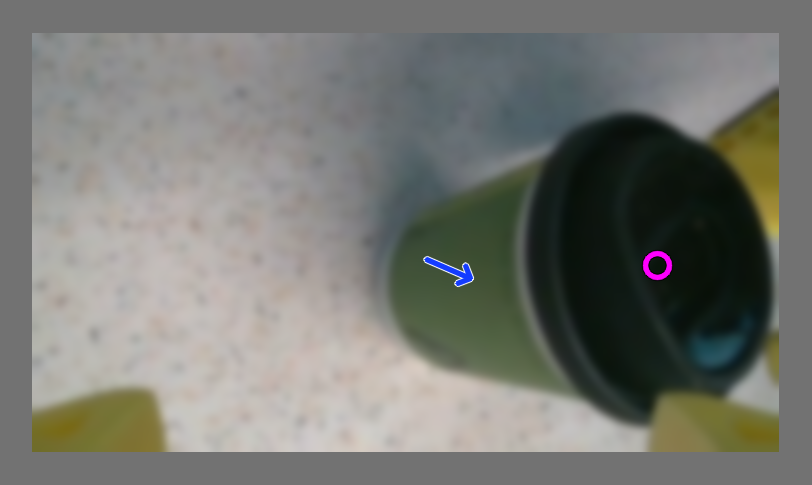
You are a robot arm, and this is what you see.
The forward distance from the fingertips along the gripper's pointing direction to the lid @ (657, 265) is 93mm.
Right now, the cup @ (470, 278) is 125mm from the gripper tips.
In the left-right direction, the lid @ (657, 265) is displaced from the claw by 67mm to the right.
